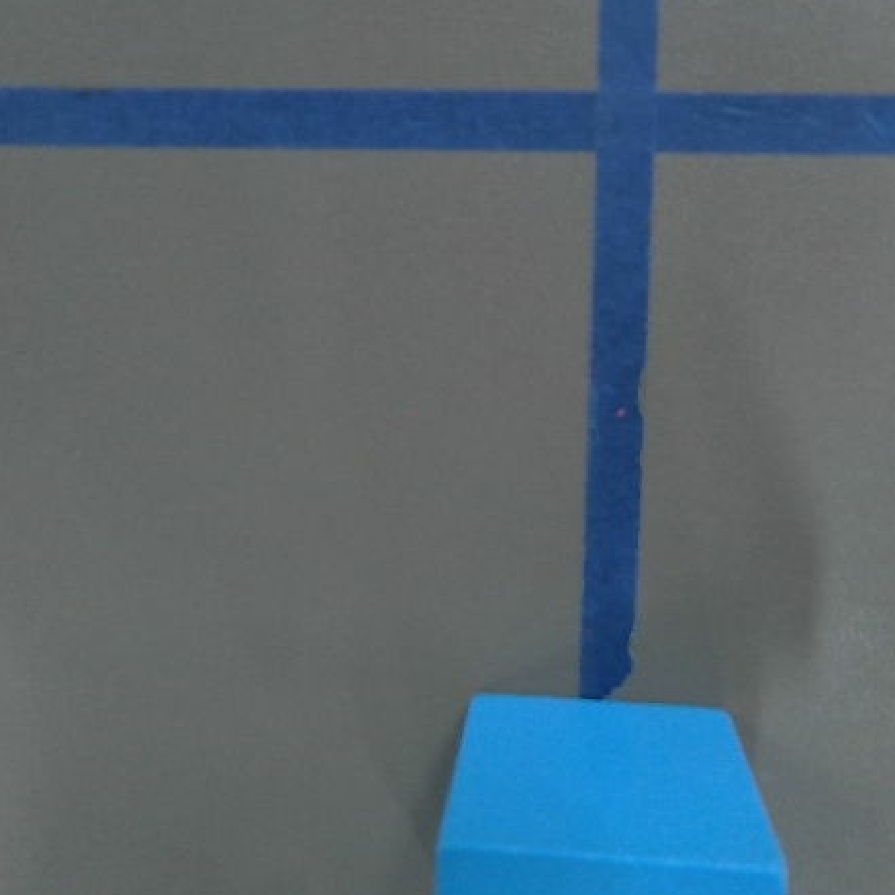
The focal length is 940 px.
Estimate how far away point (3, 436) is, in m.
0.178
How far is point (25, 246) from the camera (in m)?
0.172
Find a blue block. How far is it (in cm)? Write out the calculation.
Location: (595, 812)
Edges: (448, 809), (765, 809)
Size in pixels = 765 - 448 = 317 px
Actual size ≈ 4.7 cm
Depth = focal length * actual size / size in pixels = 940 * 4.7 / 317 = 13.9 cm
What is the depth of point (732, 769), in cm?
15.2
